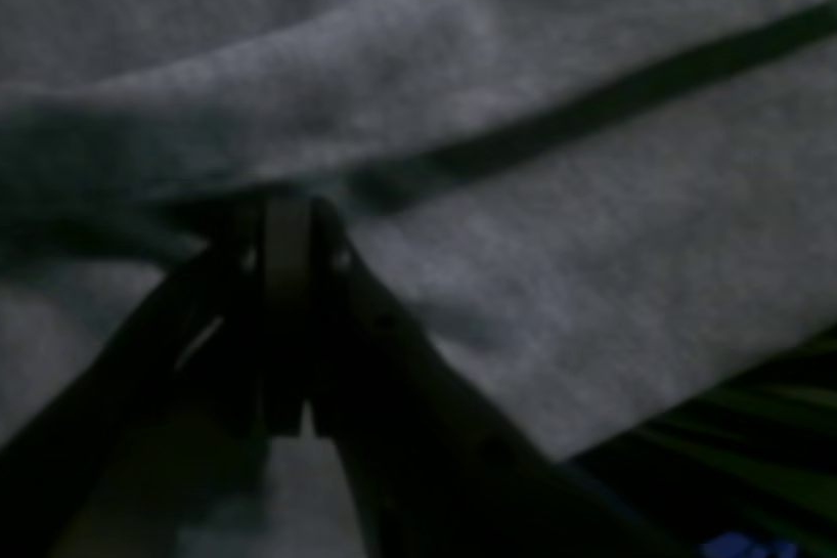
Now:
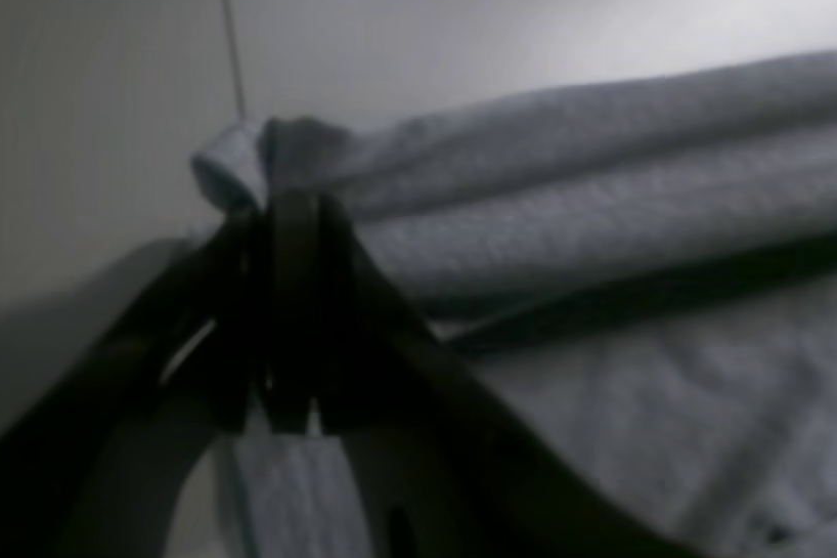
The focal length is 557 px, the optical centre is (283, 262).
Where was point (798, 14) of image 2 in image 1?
out of view
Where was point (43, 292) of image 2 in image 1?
out of view
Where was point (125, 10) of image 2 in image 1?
out of view
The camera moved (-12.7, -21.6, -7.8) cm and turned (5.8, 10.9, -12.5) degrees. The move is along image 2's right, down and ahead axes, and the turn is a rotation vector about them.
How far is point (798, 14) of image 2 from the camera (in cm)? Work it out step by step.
Match in image 1: out of view, so can't triangulate
Depth by eye ~ 22.9 cm
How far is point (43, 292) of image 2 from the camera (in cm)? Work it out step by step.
Match in image 1: out of view, so can't triangulate
Depth by eye ~ 15.6 cm
